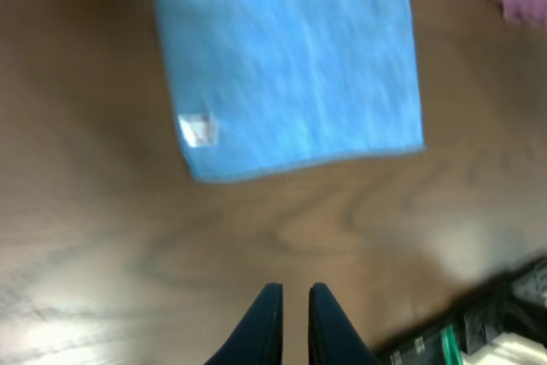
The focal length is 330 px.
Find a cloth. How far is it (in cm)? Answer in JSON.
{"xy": [292, 70], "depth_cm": 32.8}
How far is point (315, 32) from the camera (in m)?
0.341
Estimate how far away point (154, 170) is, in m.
0.269
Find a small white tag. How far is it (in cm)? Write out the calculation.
Location: (197, 123)
Edge pixels: (182, 131), (216, 128)
Size in the image = √((216 − 182)² + (131 − 128)²) = 34 px
Real size ≈ 2.8 cm
Distance from the camera = focal length × real size / size in the image = 330 × 2.8 / 34 = 27.2 cm
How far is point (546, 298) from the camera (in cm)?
54.3
